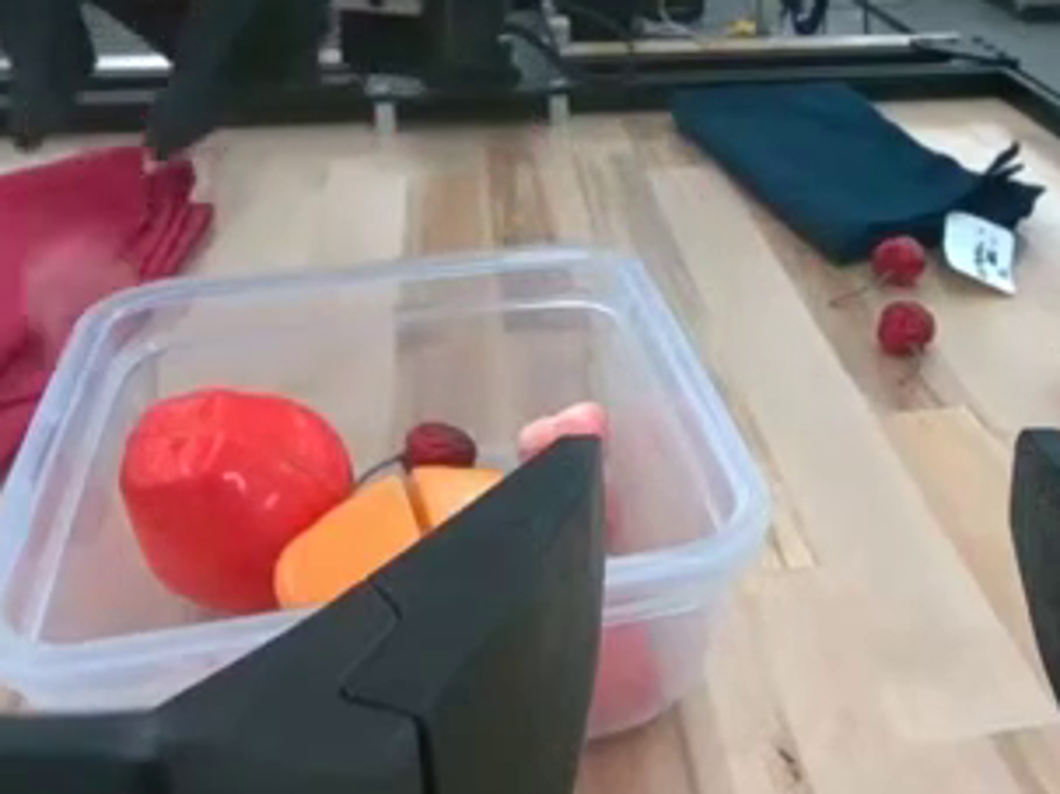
> If someone dragged the red tomato at (236, 459) to the small red ball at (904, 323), would that drag bring the object closer to the camera or farther from it?
farther
> Horizontally in the photo, is the path from the red tomato at (236, 459) to the small red ball to the right or to the left?
right
> With the small red ball as the fixed target, is the red tomato at (236, 459) moved down or up in the image?
up
> Looking at this image, is the red tomato at (236, 459) narrow enough for a gripper whose fingers open to 0.11 m?
yes
